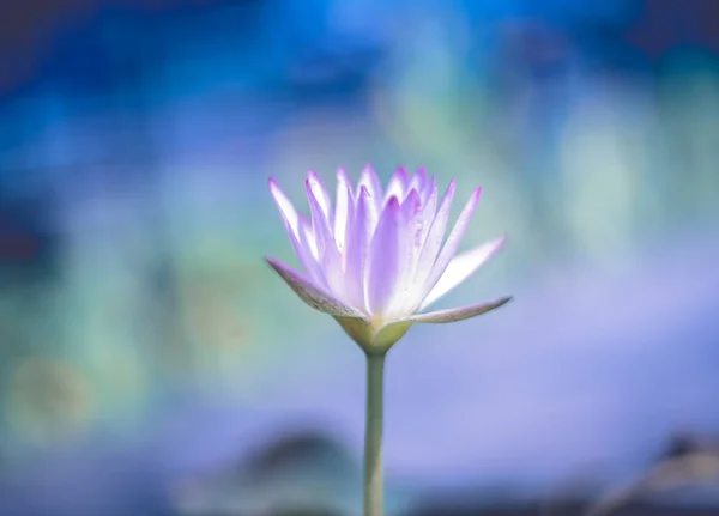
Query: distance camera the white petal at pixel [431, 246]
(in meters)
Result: 0.526 m
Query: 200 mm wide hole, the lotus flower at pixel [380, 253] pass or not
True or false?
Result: true
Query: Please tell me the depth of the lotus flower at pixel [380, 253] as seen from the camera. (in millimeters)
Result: 509 mm
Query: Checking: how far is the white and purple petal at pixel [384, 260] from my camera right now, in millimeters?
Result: 510 mm
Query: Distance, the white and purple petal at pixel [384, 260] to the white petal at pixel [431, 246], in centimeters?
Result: 2.7 cm
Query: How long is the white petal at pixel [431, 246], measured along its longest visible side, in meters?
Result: 0.059 m
